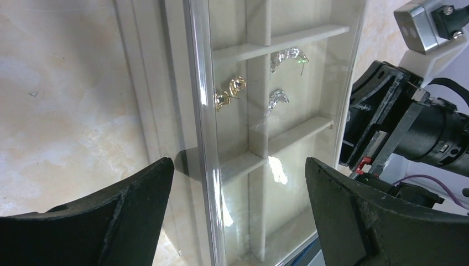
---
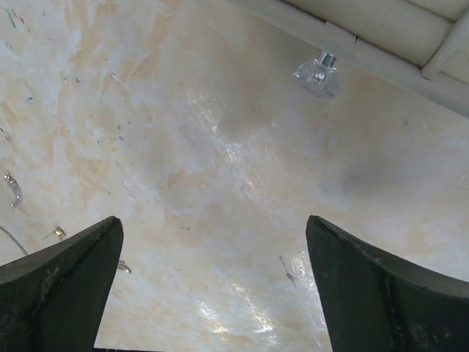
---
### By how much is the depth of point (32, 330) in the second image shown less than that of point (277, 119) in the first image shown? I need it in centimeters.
10.9 centimeters

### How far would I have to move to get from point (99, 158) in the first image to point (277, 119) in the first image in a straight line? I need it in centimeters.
About 14.1 centimeters

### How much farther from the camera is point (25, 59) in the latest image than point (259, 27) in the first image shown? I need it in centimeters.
5.6 centimeters

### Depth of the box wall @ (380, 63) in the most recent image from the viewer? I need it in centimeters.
About 10.4 centimeters

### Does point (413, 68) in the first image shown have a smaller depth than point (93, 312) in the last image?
No

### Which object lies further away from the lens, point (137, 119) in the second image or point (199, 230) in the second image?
Point (199, 230) in the second image

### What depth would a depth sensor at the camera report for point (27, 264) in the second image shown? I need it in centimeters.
About 8.4 centimeters

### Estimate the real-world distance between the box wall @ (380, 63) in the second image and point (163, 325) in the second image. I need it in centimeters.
About 30.4 centimeters

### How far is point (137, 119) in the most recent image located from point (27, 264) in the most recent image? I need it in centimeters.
About 11.9 centimeters

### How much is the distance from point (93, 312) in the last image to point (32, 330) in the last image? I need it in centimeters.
About 3.9 centimeters

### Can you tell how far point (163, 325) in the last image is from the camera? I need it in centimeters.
About 31.2 centimeters

